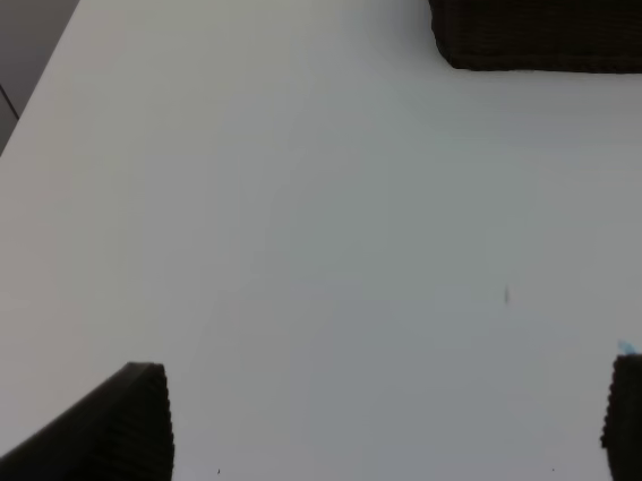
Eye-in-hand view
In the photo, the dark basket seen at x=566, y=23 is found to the right of the gripper.
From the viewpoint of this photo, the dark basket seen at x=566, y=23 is 47.6 cm away.
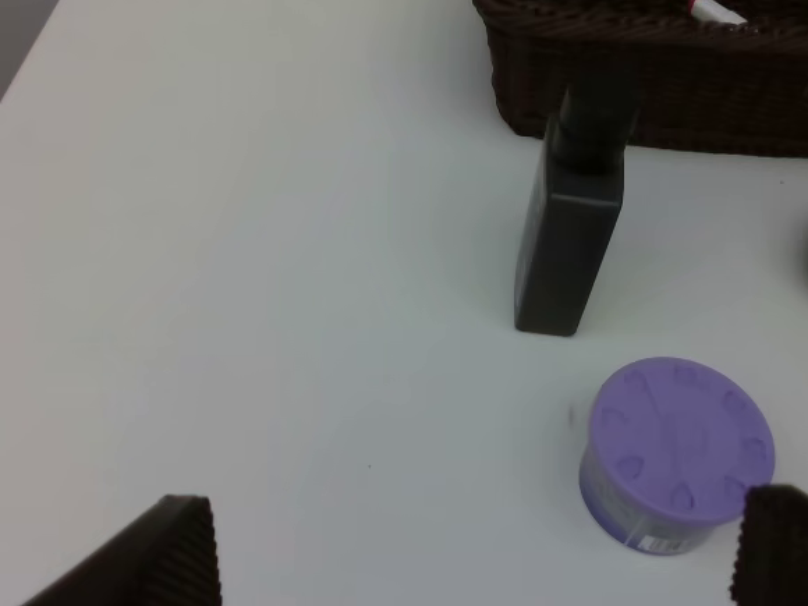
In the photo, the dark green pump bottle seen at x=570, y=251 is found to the right of the gripper.
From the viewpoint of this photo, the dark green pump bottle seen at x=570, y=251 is 38.1 cm away.
